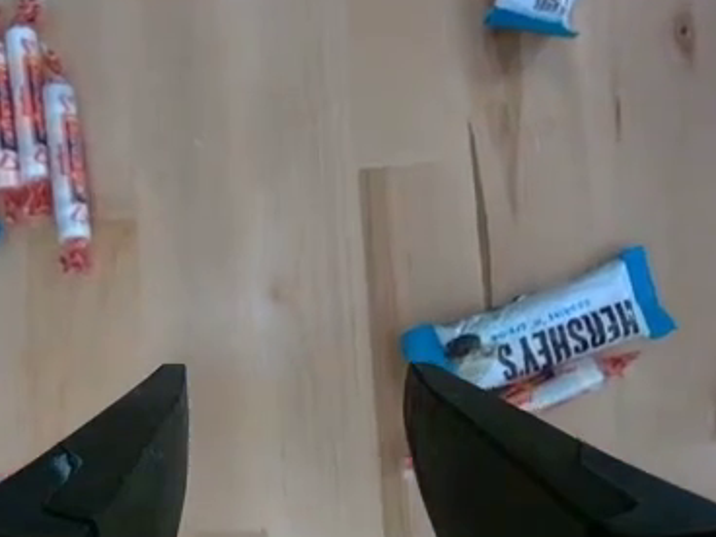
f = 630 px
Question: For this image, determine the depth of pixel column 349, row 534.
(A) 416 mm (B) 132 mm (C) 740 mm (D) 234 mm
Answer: D

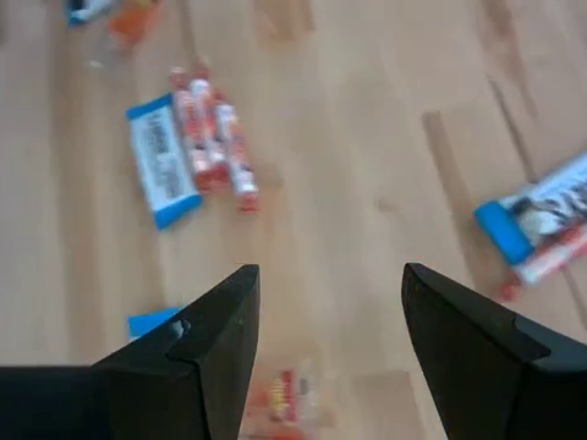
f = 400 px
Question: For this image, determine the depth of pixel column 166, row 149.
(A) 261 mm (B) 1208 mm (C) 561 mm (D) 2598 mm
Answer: A

